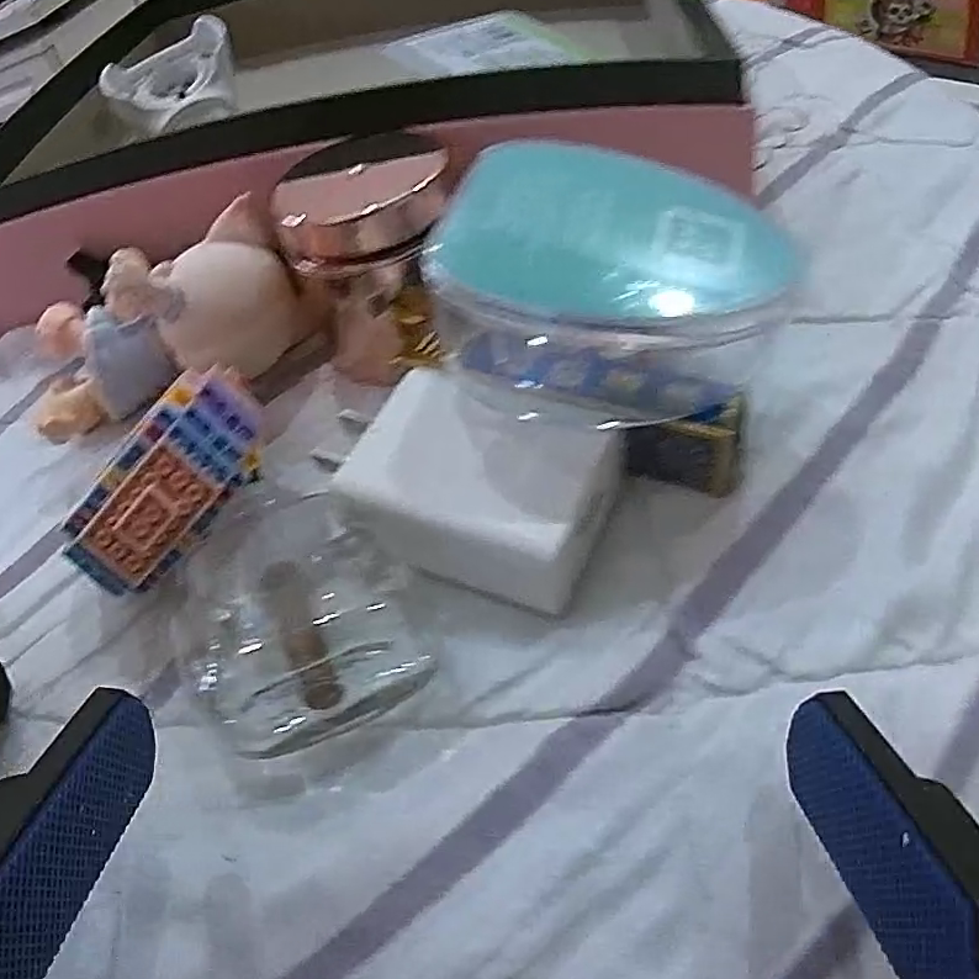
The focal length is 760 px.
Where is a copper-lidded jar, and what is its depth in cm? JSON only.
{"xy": [359, 208], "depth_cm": 16.1}
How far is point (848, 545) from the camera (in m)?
0.14
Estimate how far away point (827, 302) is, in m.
0.18
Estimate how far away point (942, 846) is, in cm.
6.6
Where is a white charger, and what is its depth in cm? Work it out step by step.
Pixel: (476, 498)
Edge pixels: (442, 578), (500, 412)
Size in the image = sqrt((500 - 442)^2 + (578 - 412)^2) = 176 px
Real size ≈ 3.5 cm
Distance = focal length * real size / size in the image = 760 * 3.5 / 176 = 15.1 cm
